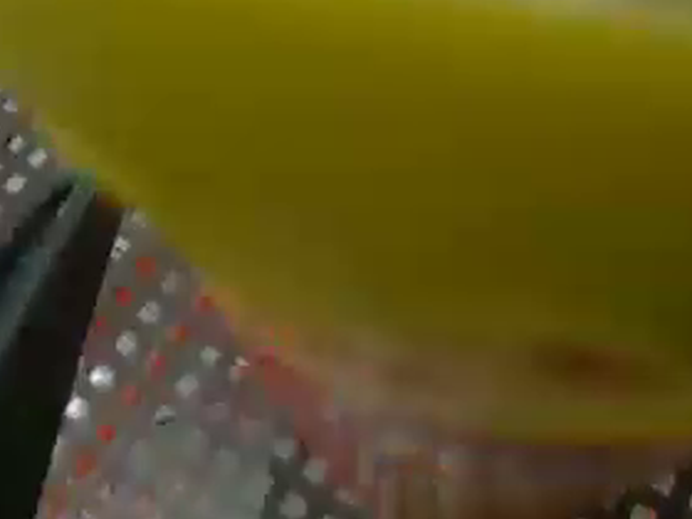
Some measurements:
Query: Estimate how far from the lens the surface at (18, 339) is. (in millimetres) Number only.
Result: 95
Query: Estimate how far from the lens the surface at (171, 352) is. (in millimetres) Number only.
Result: 238
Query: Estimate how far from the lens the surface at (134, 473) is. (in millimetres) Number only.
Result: 227
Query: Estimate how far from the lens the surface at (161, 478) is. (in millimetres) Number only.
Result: 226
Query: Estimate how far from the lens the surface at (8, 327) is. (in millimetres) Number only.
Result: 94
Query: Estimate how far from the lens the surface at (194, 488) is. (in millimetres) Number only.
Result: 225
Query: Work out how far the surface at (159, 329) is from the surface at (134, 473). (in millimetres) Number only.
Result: 40
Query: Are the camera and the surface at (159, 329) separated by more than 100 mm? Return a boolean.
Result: True
